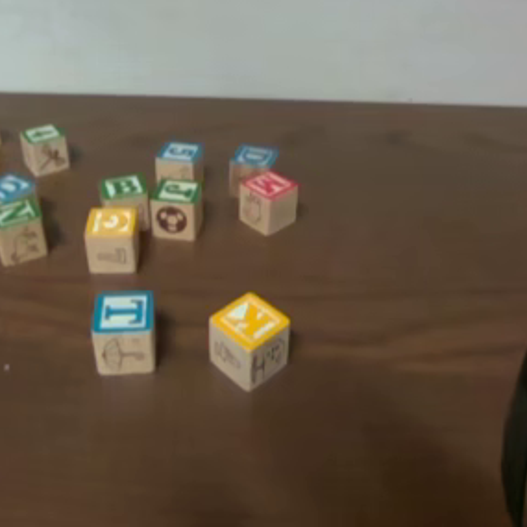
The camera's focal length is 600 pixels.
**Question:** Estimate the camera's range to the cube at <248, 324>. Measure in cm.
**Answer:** 30.0 centimeters

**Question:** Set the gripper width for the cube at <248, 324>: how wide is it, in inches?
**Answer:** 1.6 inches

